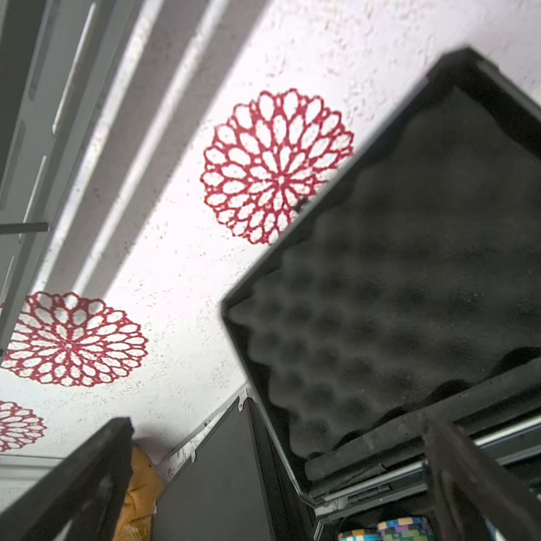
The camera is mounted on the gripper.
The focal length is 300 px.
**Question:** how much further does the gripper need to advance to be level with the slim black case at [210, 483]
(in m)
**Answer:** 0.179 m

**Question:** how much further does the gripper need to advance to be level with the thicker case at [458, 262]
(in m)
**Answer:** 0.140 m

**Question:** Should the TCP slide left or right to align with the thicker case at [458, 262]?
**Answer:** right

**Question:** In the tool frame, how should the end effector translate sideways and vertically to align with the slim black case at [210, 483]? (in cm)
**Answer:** left 9.5 cm; down 34.0 cm

